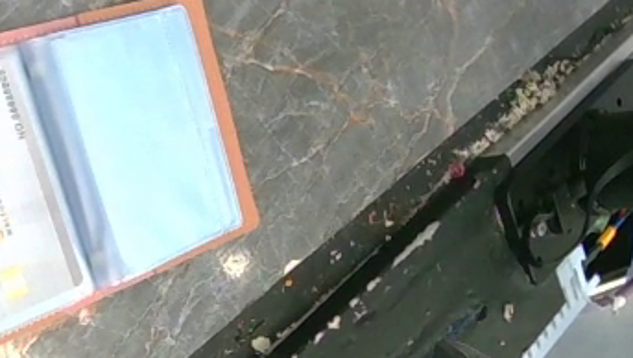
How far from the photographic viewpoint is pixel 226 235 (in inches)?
13.29

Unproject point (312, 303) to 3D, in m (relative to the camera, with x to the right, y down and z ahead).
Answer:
(-0.003, 0.061, 0.392)

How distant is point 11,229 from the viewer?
0.270 m

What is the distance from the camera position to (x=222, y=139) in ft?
1.099

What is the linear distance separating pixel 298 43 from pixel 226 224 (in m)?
0.101

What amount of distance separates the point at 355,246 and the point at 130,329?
141 mm

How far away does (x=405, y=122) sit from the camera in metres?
0.435

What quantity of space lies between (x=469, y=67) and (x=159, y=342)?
25.4cm

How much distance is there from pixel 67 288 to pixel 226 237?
77 millimetres

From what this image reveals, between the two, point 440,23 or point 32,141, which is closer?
point 32,141

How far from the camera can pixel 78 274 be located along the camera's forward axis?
286 millimetres

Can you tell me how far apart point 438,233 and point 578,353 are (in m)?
0.167

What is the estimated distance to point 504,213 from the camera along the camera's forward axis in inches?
19.21

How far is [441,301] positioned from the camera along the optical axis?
0.448 metres

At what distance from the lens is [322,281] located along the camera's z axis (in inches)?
15.52

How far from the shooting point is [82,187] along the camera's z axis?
0.951 ft

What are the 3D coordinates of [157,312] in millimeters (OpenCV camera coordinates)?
(-65, 55, 319)

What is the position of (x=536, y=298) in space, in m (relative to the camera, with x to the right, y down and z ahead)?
(0.133, 0.075, 0.510)

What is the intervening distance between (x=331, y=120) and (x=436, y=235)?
98 mm
